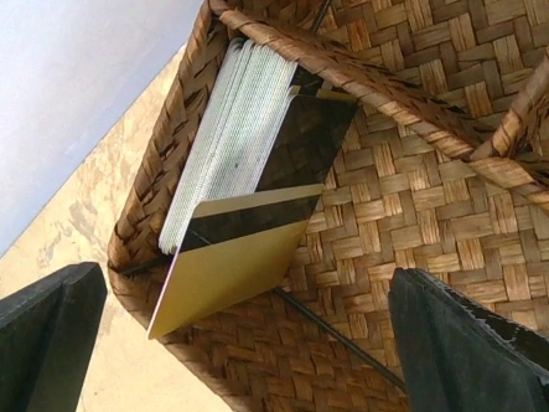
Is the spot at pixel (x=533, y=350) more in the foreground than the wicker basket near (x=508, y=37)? Yes
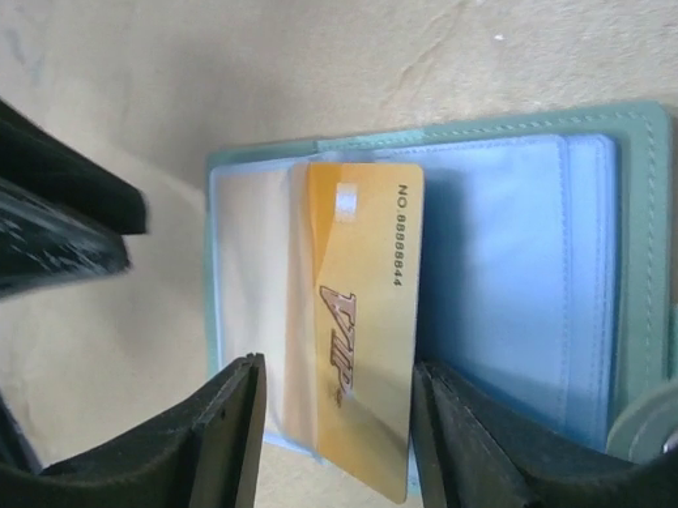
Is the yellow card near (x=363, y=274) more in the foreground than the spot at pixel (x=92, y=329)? Yes
